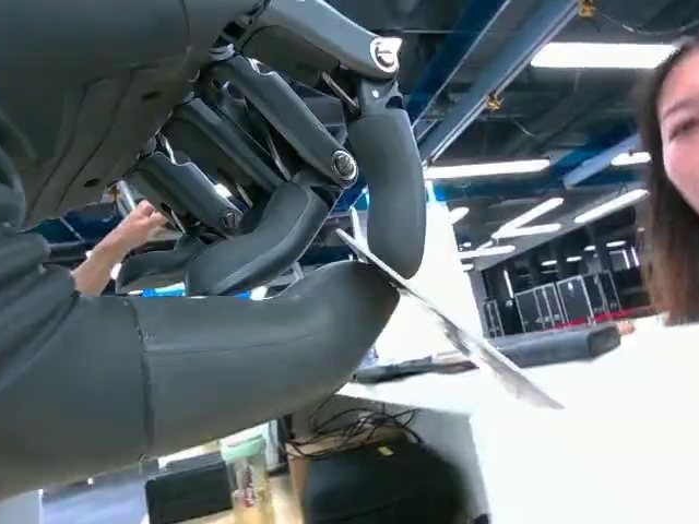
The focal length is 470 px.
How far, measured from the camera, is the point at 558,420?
0.200 meters

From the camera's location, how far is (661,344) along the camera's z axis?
0.707ft

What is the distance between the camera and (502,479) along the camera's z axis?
0.191 meters

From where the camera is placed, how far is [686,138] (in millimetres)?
376

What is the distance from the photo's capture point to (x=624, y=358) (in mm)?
212

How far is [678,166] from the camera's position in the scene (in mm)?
384

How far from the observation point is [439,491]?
1.678 ft

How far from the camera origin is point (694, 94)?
1.189ft

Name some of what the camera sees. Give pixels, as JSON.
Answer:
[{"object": "thin pale card", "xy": [450, 329]}]
